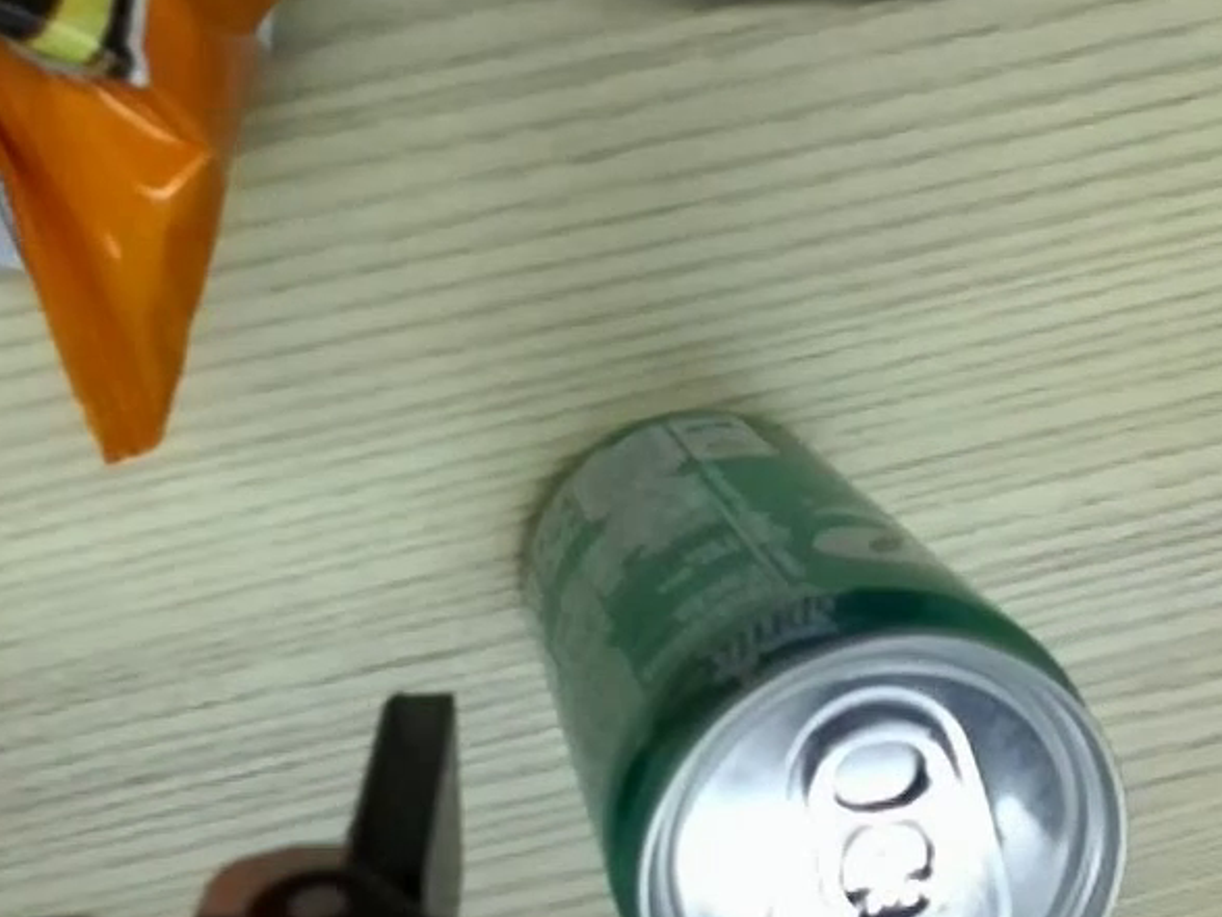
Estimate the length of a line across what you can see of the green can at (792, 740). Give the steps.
Real size ≈ 5.3 cm
Edges: (586, 804), (1055, 660)
Size in the image = √((1055 − 586)² + (804 − 660)²) = 491 px
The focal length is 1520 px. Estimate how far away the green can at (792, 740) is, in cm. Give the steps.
Depth = focal length × real size / size in the image = 1520 × 5.3 / 491 = 16.4 cm
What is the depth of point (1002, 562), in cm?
26.9
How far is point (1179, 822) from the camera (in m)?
0.294
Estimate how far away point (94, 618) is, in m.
0.246
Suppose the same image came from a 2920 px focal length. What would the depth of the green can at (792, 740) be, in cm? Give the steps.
Depth = focal length × real size / size in the image = 2920 × 5.3 / 491 = 31.5 cm
